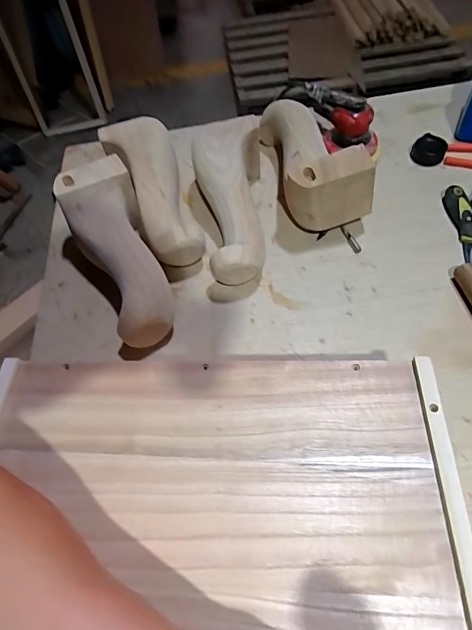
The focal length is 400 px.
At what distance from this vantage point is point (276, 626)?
0.313 metres

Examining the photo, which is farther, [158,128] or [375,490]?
[158,128]

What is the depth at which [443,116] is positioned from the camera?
87.0 cm

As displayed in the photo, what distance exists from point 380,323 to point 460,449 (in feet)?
0.619

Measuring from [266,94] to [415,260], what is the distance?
2237 millimetres

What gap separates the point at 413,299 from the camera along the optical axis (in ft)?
1.955

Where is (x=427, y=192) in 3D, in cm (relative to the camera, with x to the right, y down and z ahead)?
(34.4, -22.0, 71.4)

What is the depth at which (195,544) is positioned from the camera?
0.348 metres

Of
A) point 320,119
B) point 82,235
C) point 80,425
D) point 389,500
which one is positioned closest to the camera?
point 389,500

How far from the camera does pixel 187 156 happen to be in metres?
0.733

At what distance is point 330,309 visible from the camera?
592 millimetres

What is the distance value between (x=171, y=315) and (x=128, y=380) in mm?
152

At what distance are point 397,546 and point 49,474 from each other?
1.076 feet

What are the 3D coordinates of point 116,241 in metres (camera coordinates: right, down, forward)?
(-0.177, -0.109, 0.592)

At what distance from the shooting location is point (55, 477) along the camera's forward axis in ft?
1.291

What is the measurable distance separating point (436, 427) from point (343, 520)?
0.126 meters

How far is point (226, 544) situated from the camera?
0.345m

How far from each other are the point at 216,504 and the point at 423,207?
0.605 m

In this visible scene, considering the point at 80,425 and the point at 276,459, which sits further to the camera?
the point at 80,425

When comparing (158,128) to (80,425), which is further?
(158,128)

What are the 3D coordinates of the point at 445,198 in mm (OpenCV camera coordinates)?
(362, -202, 687)

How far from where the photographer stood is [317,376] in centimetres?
41.7

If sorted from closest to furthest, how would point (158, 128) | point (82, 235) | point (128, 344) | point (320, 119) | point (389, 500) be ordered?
1. point (389, 500)
2. point (128, 344)
3. point (82, 235)
4. point (158, 128)
5. point (320, 119)
